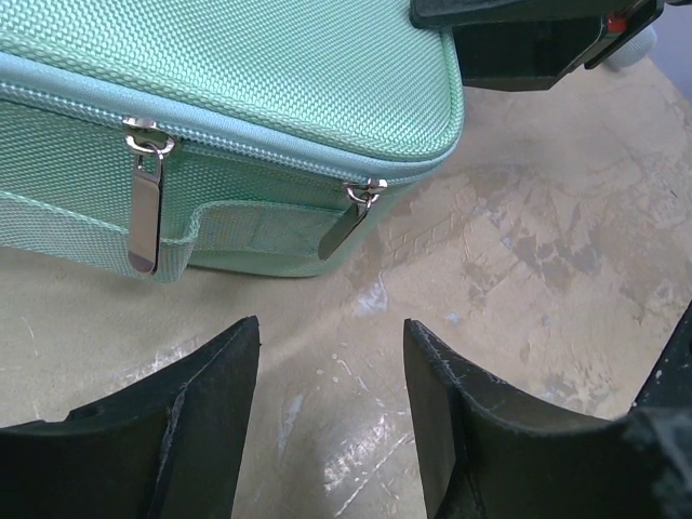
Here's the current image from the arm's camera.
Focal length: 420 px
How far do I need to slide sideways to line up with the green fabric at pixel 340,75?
It comes to 5 mm right.

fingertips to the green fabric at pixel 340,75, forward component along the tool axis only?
Something like 41 mm.

